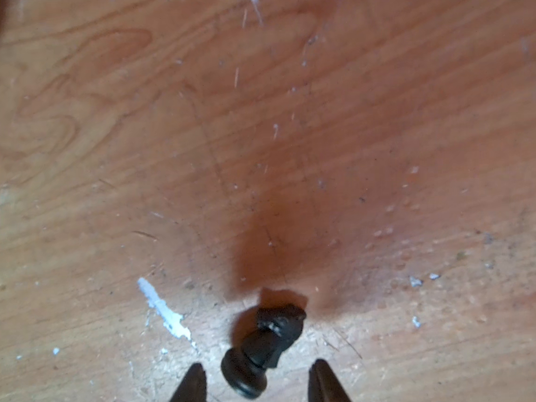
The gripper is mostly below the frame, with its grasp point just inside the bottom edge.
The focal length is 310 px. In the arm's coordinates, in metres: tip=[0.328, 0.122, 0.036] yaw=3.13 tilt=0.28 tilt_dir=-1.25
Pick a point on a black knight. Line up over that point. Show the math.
Black knight: pixel (270, 339)
Spot straight below the gripper: (265, 351)
Offset right in the image ≈ 0.001 m
Offset up in the image ≈ 0.002 m
Image right, in the arm's axes = (cos(yaw), sin(yaw)) = (cos(3.13), sin(3.13)) = (-1.000, 0.012)
Image up, in the arm's axes = (-sin(yaw), cos(yaw)) = (-0.012, -1.000)
Move = offset right × image right + offset up × image up = 0.001 × (-1.000, 0.012) + 0.002 × (-0.012, -1.000) = (-0.001, -0.002) m
Target = tip + move = (0.328, 0.122) + (-0.001, -0.002) = (0.327, 0.120) m
Length of the move = √((-0.001)² + (-0.002)²) = 0.002 m
Already lined up (within 0.02 m)? 0.002 < 0.02, so yes
